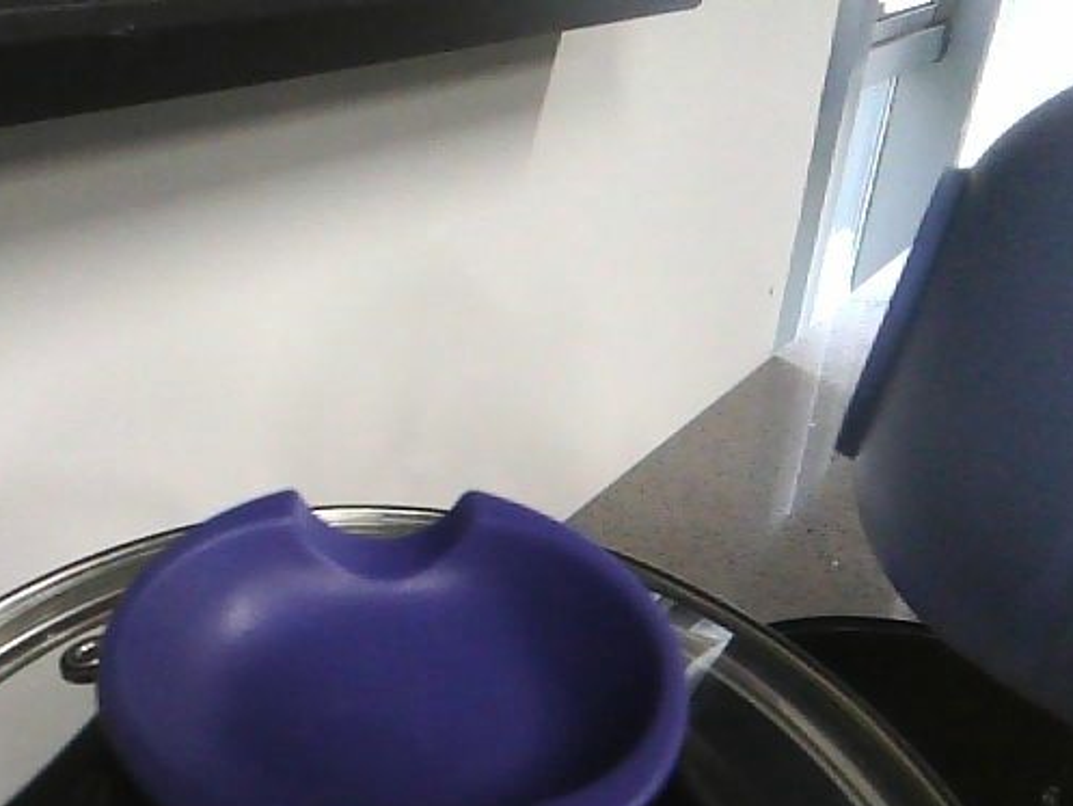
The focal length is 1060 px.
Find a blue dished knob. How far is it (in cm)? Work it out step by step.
Pixel: (394, 705)
Opposite edges: (100, 698), (687, 705)
Size in pixels = sqrt((687 - 100)**2 + (705 - 698)**2) = 587 px
Real size ~ 5.2 cm
Depth = focal length * real size / size in pixels = 1060 * 5.2 / 587 = 9.4 cm
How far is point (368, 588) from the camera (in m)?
0.113
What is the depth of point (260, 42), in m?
0.269
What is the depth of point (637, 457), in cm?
73.2
